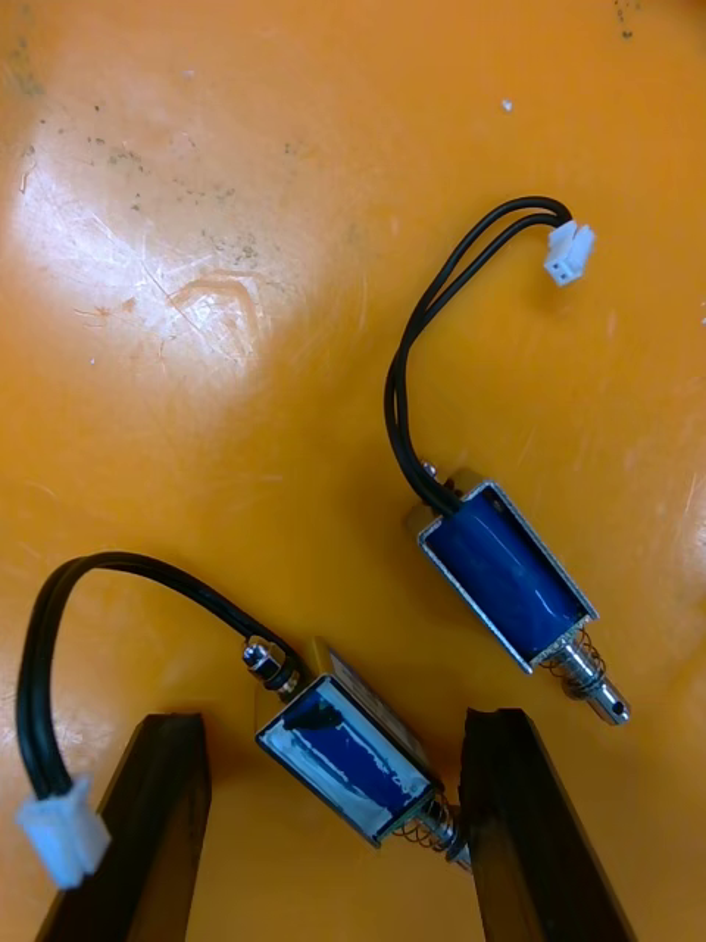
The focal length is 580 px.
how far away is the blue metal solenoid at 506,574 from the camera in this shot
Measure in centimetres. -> 9.0 cm
